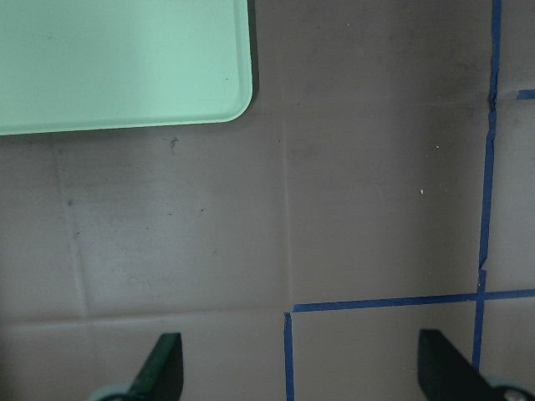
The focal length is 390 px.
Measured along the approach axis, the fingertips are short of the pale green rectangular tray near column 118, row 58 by 26.6 cm.
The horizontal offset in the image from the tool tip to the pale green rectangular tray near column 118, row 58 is 17.3 cm left.
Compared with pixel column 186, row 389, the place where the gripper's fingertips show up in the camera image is higher.
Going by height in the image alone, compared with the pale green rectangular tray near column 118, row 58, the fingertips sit lower.
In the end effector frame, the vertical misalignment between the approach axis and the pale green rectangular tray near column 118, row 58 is 18.4 cm up.
